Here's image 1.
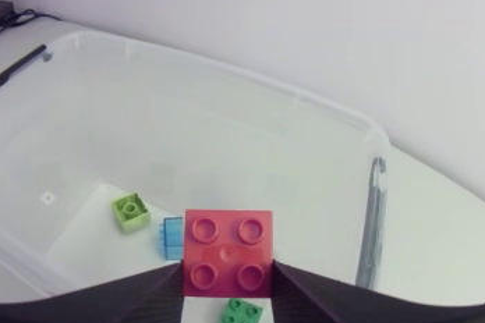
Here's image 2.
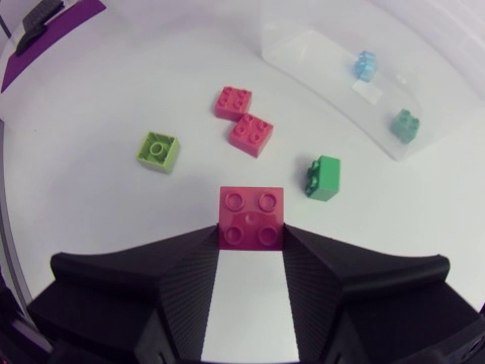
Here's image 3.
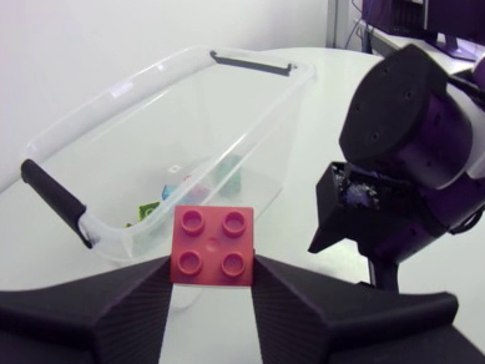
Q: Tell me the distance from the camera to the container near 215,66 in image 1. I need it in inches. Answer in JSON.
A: {"result_in": 8.7}
